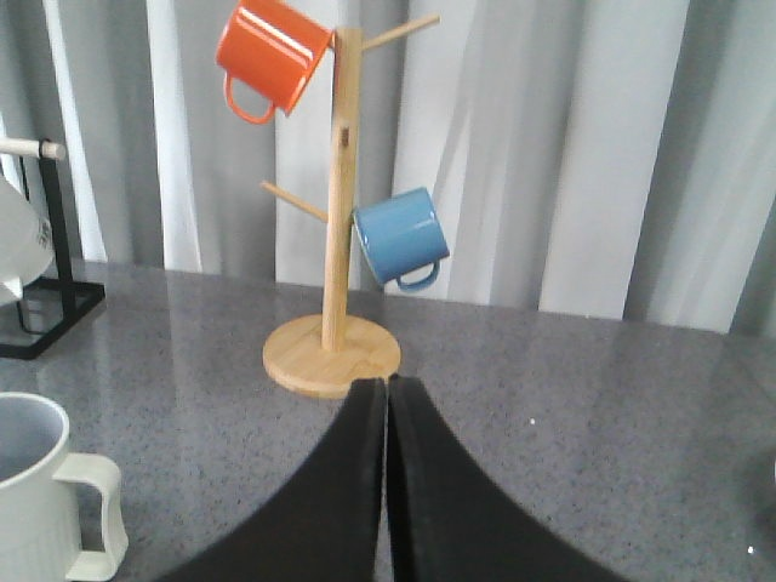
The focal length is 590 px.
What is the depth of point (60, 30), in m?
0.601
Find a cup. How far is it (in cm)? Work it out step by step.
Location: (270, 45)
Edges: (221, 37), (306, 84)
Span in the image = √((306 - 221)² + (84 - 37)²) = 97 px
Physical span ≈ 6.9 cm
Distance = focal length · physical span / span in the image = 590 · 6.9 / 97 = 42.0 cm
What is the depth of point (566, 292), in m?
0.687
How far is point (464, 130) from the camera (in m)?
0.609
